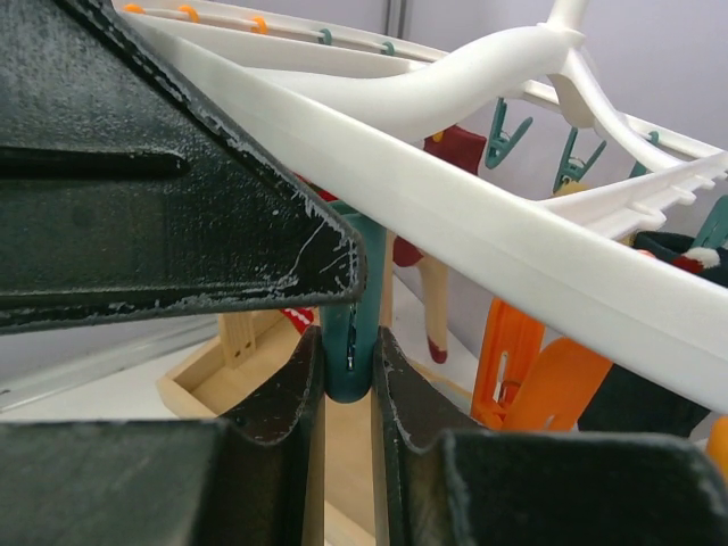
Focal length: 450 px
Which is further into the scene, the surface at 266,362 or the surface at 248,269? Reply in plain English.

I think the surface at 266,362.

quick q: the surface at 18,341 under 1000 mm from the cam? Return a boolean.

true

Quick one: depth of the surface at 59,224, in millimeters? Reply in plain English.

65 mm from the camera.

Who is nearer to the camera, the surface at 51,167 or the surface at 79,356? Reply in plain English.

The surface at 51,167 is nearer.

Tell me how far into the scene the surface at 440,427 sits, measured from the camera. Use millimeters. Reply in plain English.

It's 73 mm away.

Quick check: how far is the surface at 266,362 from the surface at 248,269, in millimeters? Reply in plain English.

That's roughly 593 mm.

